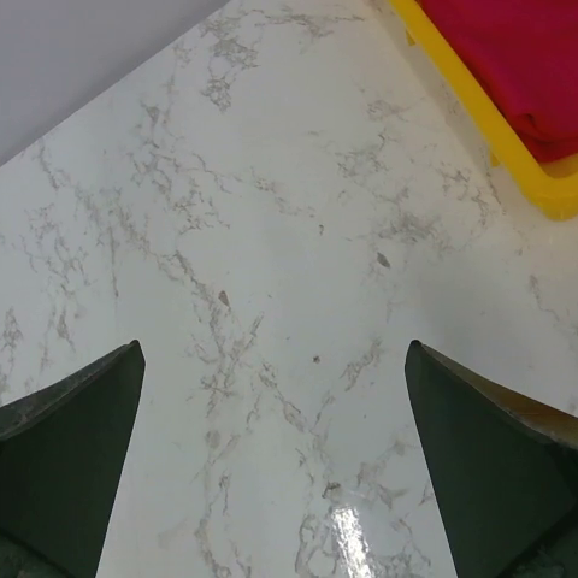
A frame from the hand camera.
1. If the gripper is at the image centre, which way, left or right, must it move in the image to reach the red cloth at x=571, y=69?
Right
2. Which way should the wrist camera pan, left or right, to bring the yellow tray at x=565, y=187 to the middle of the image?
Right
